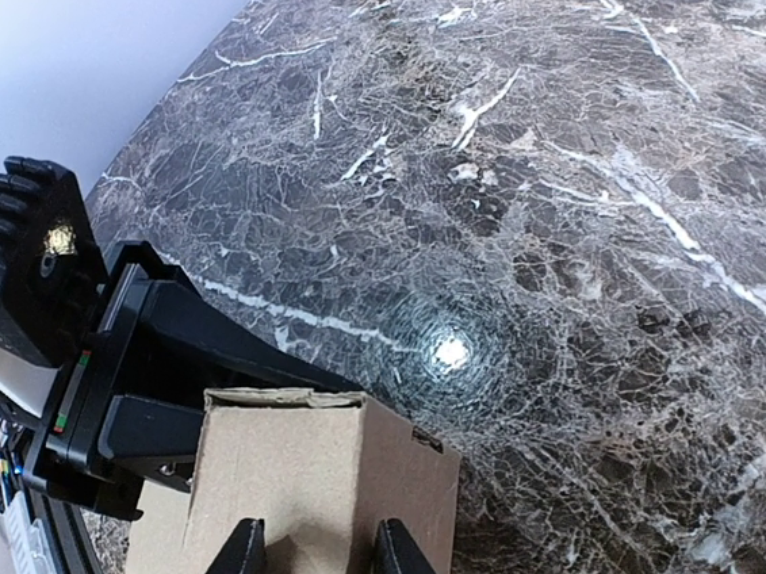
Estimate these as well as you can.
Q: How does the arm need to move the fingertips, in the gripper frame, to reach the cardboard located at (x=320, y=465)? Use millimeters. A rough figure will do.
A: 0 mm left, 13 mm up and 11 mm forward.
